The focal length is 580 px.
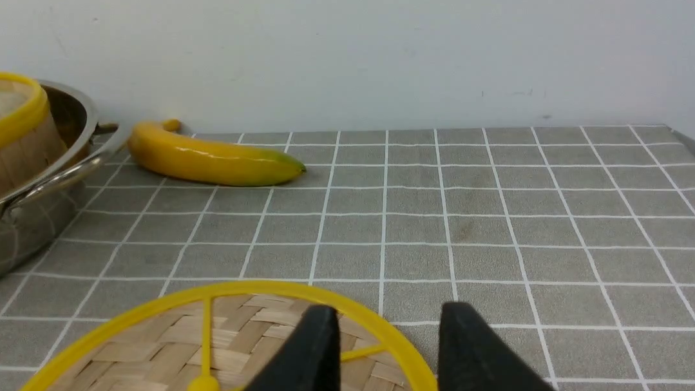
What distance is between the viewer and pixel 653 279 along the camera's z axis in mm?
376

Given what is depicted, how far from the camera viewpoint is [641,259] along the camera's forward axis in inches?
15.49

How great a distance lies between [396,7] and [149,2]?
0.219 metres

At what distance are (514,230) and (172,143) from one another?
28.7 cm

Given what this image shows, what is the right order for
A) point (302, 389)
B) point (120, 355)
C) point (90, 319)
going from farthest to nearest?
point (90, 319), point (120, 355), point (302, 389)

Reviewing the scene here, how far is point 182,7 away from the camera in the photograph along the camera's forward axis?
529 mm

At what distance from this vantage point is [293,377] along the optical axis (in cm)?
8.6

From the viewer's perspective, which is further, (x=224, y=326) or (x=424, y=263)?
(x=424, y=263)

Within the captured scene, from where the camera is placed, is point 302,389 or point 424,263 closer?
point 302,389

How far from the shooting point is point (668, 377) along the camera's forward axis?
1.018ft

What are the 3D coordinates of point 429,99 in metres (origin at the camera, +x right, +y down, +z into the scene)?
(0.079, -0.093, 0.564)

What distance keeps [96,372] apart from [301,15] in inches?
13.54

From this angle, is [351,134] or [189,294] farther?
[351,134]

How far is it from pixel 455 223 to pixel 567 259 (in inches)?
3.31

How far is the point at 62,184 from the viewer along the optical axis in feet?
1.291

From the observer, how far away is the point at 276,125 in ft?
1.937

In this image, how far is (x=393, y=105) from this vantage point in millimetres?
570

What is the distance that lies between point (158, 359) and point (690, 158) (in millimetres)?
456

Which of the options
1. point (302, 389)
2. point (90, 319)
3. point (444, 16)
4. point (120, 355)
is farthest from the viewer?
point (444, 16)

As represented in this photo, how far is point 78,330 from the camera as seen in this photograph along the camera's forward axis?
363mm

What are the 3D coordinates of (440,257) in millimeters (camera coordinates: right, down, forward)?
(65, 44, 405)

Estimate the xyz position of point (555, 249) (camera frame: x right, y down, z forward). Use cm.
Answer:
(14.6, 3.8, 40.6)

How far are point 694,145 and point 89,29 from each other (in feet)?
1.914
